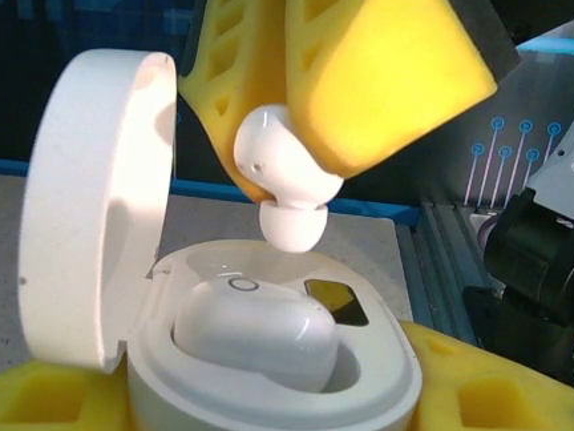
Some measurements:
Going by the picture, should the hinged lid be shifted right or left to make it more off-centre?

Left.

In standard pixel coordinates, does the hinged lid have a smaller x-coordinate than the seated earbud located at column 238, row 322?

Yes.

